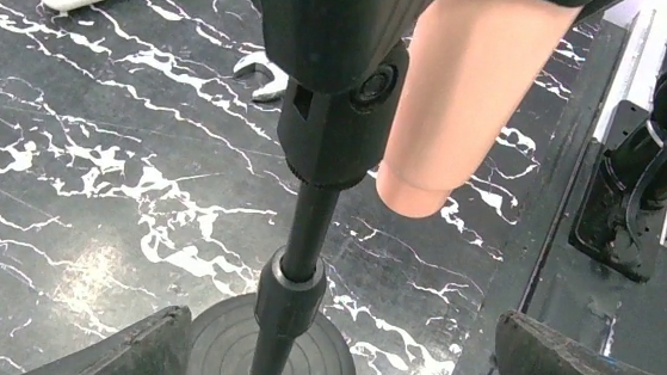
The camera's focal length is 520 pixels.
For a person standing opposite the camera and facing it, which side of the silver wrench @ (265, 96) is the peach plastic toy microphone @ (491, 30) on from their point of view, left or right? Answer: left
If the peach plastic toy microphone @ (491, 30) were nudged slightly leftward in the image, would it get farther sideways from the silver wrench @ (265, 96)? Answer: no
